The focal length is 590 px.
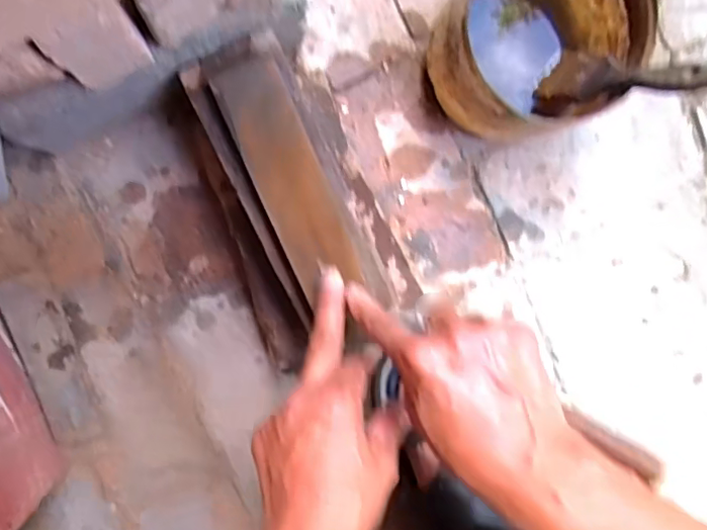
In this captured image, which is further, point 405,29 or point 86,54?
point 405,29

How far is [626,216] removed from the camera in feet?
2.016

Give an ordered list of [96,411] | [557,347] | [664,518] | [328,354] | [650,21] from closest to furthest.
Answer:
1. [664,518]
2. [328,354]
3. [650,21]
4. [96,411]
5. [557,347]

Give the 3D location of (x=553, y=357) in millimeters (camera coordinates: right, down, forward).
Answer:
(204, 95, 617)

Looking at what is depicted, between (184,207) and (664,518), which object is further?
(184,207)

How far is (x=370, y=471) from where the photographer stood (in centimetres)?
35.9

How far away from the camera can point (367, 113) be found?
0.567 metres

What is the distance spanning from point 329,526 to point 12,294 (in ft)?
1.163

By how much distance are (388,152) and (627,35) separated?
8.76 inches

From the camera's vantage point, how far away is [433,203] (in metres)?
0.580

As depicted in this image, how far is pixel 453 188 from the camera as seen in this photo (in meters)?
0.582

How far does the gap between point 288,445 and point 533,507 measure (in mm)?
145

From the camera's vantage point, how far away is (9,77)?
0.327 metres

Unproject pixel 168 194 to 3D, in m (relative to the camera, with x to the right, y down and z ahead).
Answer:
(-0.176, -0.067, 0.543)

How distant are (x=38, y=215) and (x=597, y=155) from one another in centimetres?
54.5

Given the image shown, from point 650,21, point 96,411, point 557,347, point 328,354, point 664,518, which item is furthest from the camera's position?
point 557,347

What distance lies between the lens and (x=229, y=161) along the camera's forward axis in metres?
0.450

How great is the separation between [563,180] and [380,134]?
191 mm

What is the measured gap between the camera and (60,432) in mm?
526

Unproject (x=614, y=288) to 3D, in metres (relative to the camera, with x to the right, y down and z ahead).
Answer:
(0.266, 0.024, 0.623)

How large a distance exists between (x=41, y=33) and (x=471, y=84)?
31.7cm

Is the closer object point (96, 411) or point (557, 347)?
point (96, 411)

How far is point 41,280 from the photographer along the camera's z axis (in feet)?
1.697
